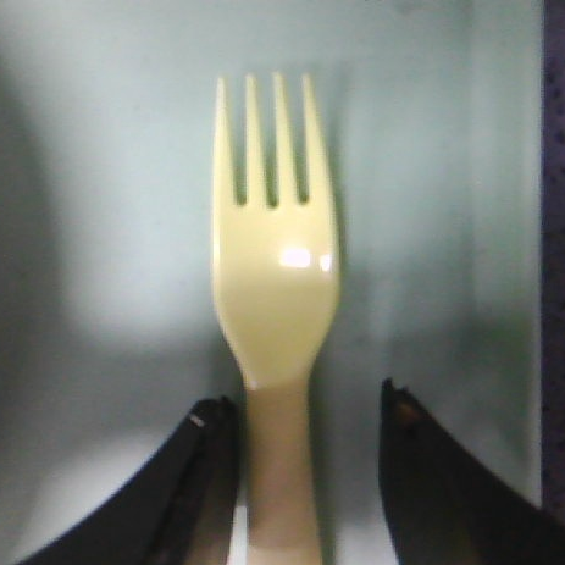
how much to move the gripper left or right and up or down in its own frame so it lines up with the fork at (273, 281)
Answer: 0.3 in left, 1.1 in up
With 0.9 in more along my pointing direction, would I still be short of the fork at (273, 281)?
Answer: No
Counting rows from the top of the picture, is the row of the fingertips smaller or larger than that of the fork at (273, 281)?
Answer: Larger
